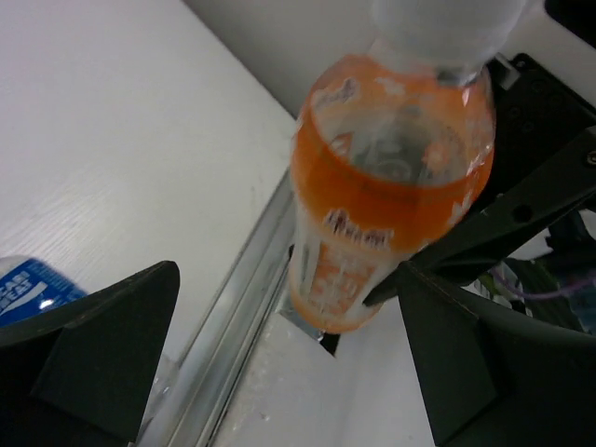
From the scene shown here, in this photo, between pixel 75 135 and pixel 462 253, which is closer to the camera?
pixel 462 253

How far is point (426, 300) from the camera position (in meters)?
0.115

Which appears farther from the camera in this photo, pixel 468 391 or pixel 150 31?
pixel 150 31

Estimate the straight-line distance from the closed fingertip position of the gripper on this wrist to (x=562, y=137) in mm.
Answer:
148

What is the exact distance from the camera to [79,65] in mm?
416

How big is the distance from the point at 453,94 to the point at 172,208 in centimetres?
36.7

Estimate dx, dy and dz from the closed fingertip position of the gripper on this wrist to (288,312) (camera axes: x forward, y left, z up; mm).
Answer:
(350, 11, -98)

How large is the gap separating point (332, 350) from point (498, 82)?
44.1 cm

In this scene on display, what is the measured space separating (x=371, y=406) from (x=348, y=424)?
0.061 m

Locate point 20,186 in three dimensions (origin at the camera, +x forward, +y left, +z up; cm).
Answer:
(33.5, 26.2, 3.9)

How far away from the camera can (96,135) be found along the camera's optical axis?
40.1 centimetres

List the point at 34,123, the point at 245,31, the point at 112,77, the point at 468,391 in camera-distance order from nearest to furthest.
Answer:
the point at 468,391
the point at 34,123
the point at 112,77
the point at 245,31

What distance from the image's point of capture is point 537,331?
0.247ft

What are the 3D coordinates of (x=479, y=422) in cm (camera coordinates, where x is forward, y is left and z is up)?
(8.1, -4.0, -4.4)

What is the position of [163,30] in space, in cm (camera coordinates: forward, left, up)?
(52.1, 19.8, 28.7)

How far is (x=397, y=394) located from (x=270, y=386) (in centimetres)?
27.4

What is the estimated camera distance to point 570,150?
0.155 m

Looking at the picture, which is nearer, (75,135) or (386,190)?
(386,190)

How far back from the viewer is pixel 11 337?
2.92 inches

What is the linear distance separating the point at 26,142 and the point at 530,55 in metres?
0.418

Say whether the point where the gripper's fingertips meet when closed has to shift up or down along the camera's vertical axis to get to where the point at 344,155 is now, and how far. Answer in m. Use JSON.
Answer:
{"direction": "up", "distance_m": 0.044}

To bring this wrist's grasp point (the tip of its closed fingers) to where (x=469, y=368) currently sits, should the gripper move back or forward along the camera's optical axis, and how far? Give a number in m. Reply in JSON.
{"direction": "back", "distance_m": 0.064}

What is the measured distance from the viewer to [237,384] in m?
0.423

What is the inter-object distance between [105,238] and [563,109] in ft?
1.274

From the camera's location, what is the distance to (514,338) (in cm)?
6.9

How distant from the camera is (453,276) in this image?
0.591 ft

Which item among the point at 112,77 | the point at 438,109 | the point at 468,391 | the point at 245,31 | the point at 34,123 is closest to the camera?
the point at 468,391
